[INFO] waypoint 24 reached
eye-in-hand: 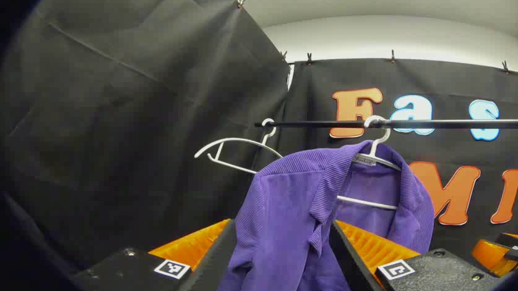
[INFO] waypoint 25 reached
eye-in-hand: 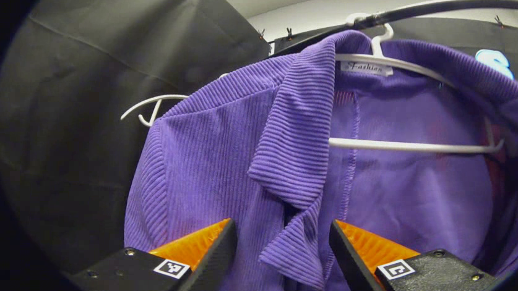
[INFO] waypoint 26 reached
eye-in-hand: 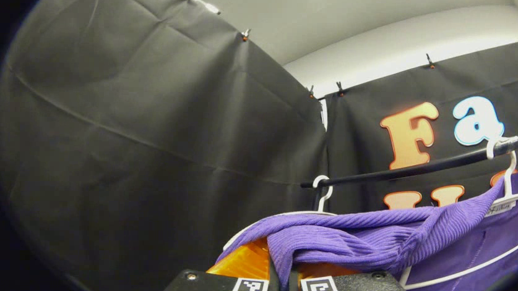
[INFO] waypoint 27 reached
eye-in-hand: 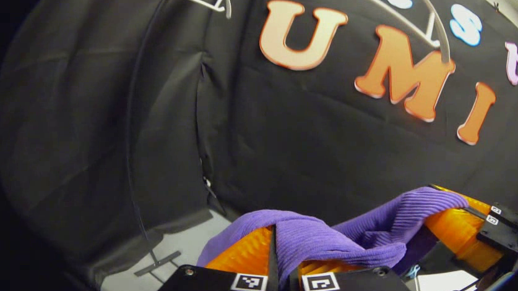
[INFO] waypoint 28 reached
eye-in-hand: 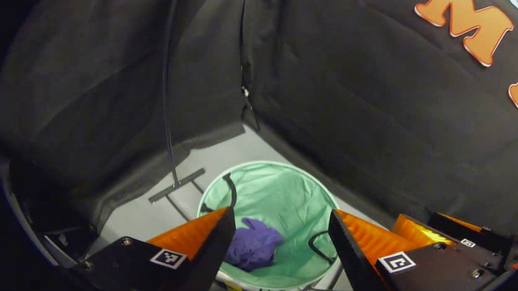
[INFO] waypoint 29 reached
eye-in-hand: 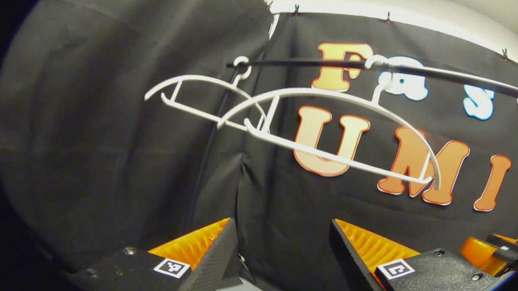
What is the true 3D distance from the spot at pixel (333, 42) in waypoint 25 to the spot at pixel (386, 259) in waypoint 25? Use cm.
Around 17 cm.

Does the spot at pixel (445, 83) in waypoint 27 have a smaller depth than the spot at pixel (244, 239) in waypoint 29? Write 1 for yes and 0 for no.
1

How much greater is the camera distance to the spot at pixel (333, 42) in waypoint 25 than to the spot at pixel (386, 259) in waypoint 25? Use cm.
Around 6 cm.

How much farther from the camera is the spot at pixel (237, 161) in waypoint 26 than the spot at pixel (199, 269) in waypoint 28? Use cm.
52 cm.

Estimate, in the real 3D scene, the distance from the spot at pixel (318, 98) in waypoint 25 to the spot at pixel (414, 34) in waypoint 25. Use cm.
Around 90 cm.

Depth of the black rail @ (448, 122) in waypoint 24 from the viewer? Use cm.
Around 21 cm.

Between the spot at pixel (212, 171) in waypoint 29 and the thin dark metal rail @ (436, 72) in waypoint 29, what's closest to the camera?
The thin dark metal rail @ (436, 72) in waypoint 29.

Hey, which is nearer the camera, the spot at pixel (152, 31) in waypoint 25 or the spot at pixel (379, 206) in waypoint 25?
The spot at pixel (379, 206) in waypoint 25.

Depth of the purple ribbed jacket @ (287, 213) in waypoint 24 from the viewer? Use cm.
Around 31 cm.

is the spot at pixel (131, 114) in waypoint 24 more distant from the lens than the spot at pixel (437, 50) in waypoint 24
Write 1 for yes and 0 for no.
0

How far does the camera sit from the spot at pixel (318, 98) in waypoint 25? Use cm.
Around 12 cm.

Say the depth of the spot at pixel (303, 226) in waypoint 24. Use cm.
Around 30 cm.

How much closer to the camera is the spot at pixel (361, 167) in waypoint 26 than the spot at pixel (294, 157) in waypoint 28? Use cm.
21 cm.

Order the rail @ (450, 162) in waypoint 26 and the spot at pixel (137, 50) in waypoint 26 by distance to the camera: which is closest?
The rail @ (450, 162) in waypoint 26.

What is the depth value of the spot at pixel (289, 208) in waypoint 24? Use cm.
Around 31 cm.

